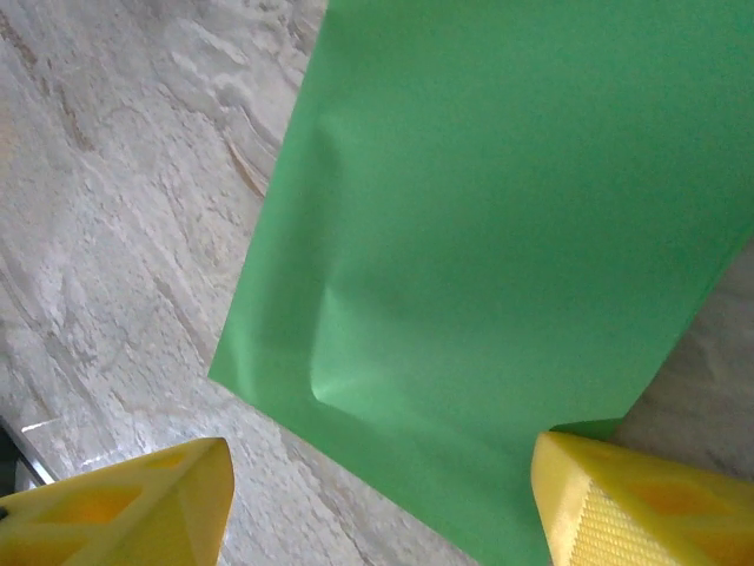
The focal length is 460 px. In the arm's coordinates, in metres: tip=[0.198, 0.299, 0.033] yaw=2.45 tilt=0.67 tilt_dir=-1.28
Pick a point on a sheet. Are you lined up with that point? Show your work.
Sheet: at (507, 236)
Spot straight below the gripper: (424, 428)
Gap right in the picture ≈ 0.019 m
Gap up in the picture ≈ 0.044 m
Picture right, in the arm's axes = (cos(yaw), sin(yaw)) = (cos(2.45), sin(2.45)) = (-0.770, 0.638)
Picture up, in the arm's axes = (-sin(yaw), cos(yaw)) = (-0.638, -0.770)
Move = gap right × picture right + gap up × picture up = 0.019 × (-0.770, 0.638) + 0.044 × (-0.638, -0.770) = (-0.043, -0.022) m
Target = tip + move = (0.198, 0.299) + (-0.043, -0.022) = (0.155, 0.277) m
Distance to move = √((-0.043)² + (-0.022)²) = 0.048 m
Lined up (within 0.02 m)? 0.048 ≥ 0.02, so no
